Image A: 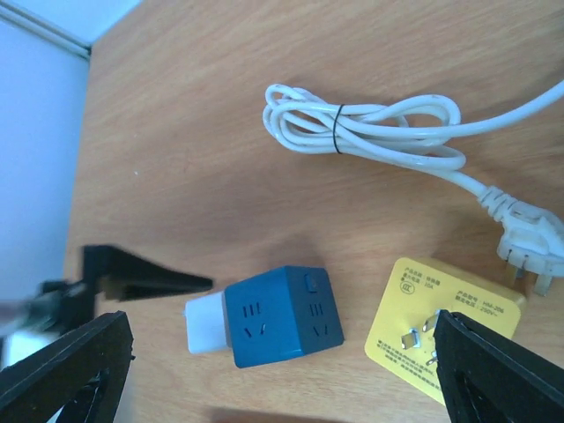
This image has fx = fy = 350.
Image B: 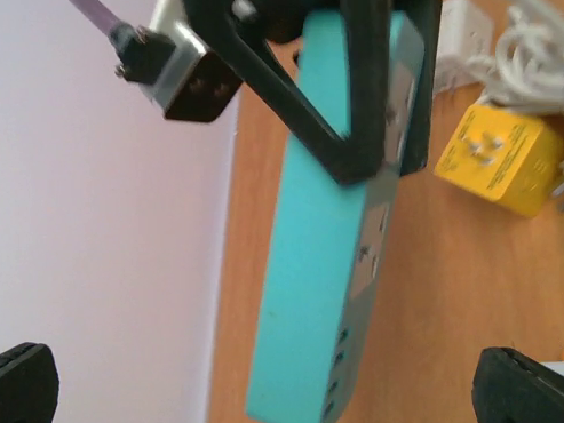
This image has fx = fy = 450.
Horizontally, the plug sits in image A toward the right.
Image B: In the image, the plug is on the right.
